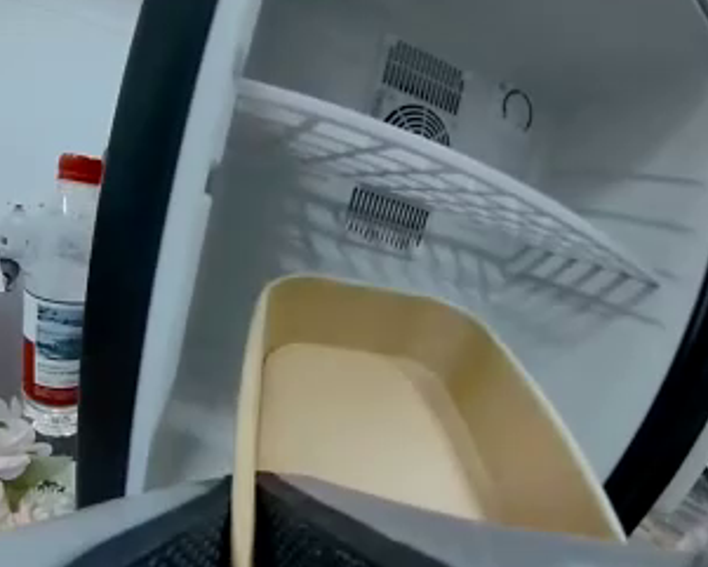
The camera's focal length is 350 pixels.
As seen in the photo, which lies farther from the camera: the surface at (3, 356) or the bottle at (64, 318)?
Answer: the surface at (3, 356)
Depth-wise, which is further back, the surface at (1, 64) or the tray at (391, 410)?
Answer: the surface at (1, 64)
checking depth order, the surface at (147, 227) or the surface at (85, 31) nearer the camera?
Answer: the surface at (147, 227)
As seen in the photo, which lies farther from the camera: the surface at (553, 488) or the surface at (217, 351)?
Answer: the surface at (217, 351)
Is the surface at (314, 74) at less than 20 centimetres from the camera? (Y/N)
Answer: N
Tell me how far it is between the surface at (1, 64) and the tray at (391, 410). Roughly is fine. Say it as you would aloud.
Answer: three hundred twenty-eight centimetres
